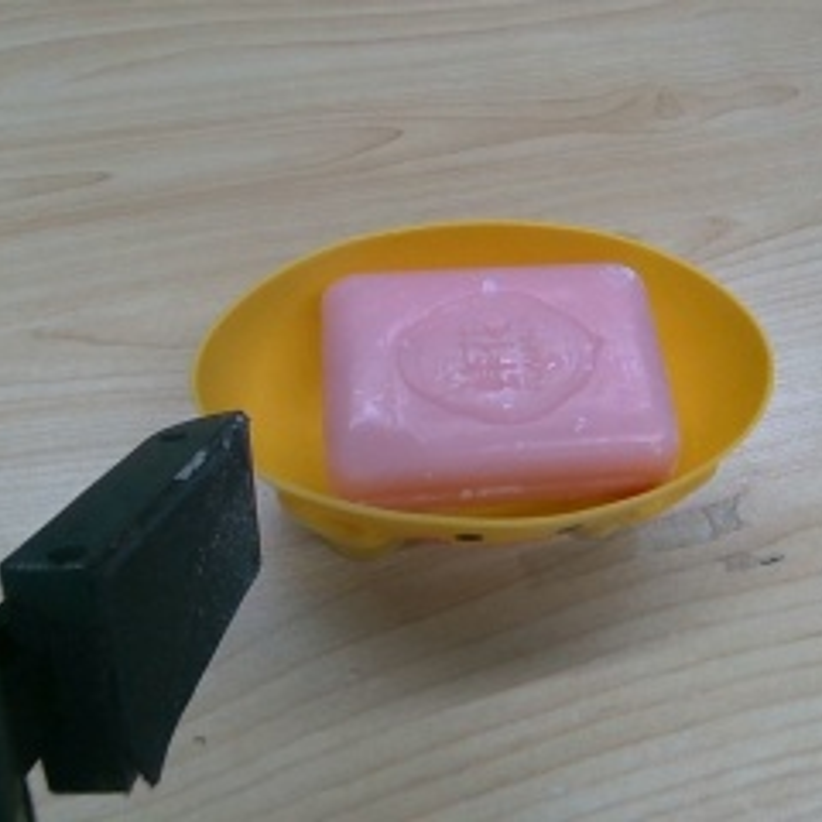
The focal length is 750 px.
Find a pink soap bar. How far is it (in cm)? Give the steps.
Location: (494, 381)
Endpoints: (327, 395), (666, 381)
Span in the image = √((666 − 327)² + (395 − 381)²) = 339 px
True span ≈ 7.4 cm
Distance from the camera = focal length × true span / span in the image = 750 × 7.4 / 339 = 16.4 cm
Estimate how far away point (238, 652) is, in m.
0.182
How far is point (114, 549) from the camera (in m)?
0.064
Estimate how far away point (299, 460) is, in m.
0.173
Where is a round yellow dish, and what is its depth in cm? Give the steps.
Location: (258, 364)
Endpoints: (202, 409), (771, 356)
Span in the image = √((771 − 202)² + (409 − 356)²) = 571 px
True span ≈ 12.6 cm
Distance from the camera = focal length × true span / span in the image = 750 × 12.6 / 571 = 16.5 cm
